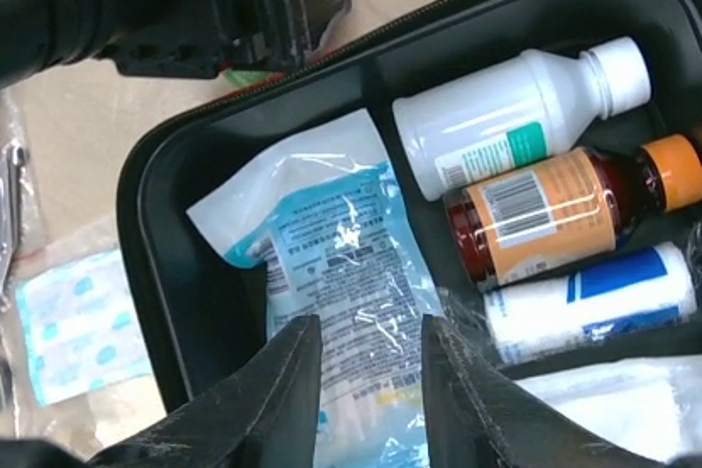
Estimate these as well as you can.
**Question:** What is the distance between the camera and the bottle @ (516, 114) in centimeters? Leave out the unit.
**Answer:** 25.5

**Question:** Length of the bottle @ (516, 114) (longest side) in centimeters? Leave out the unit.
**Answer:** 9.9

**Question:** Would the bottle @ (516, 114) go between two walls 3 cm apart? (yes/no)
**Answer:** No

